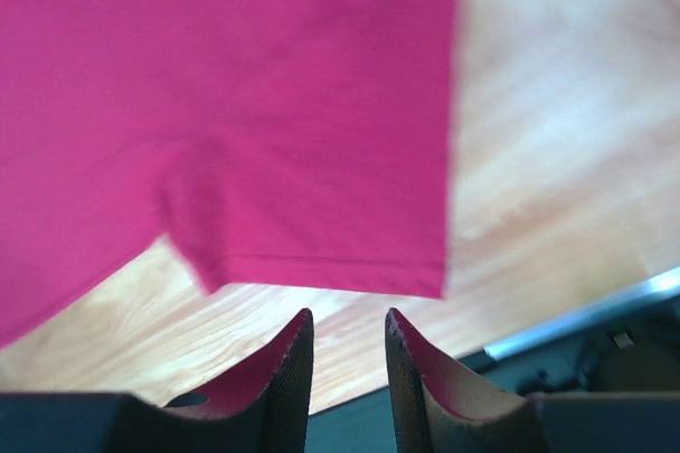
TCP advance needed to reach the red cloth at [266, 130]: 13.0 cm
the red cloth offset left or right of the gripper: 4.7 cm left
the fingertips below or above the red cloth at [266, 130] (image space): below
